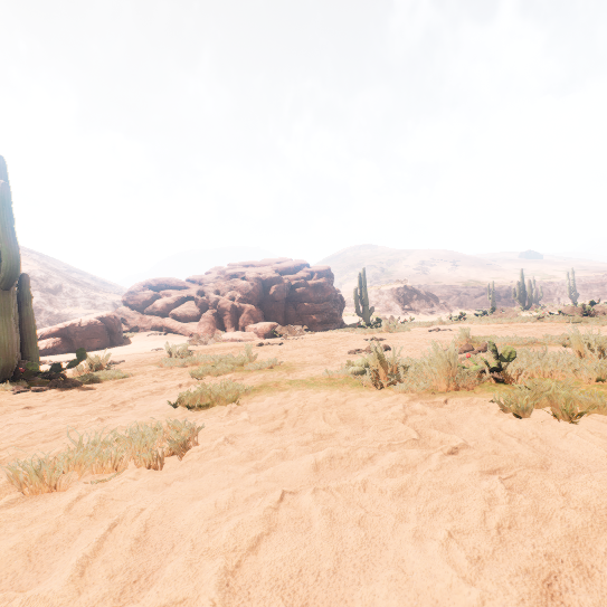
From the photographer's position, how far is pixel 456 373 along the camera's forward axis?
2.83 metres

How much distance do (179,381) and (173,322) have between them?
13440 mm

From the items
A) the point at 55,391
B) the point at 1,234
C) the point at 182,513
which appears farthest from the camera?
the point at 1,234

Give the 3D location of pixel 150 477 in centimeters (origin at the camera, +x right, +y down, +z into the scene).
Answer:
(-69, 79, 159)

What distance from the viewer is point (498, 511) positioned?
1.10m

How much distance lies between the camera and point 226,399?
9.89ft

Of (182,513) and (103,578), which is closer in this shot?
(103,578)

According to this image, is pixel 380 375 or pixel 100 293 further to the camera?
pixel 100 293

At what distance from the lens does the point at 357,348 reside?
7.18 m

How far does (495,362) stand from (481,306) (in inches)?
2178

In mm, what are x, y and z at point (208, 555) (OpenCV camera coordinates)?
(-272, 723, 1002)

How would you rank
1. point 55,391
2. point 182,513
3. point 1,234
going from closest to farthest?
point 182,513, point 55,391, point 1,234

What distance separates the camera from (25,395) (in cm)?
461

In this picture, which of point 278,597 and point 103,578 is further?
point 103,578

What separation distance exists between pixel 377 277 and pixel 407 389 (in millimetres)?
66458

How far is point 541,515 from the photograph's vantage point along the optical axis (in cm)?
107

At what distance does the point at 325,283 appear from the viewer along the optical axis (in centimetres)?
2001

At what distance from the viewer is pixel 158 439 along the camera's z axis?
204 centimetres

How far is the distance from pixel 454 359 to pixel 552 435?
3.85ft

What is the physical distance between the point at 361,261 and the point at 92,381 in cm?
7454

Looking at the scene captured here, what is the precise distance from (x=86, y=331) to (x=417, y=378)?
45.3 ft

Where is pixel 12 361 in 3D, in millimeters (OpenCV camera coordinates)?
(-4499, 916, 5605)

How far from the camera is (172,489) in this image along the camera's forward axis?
1480mm
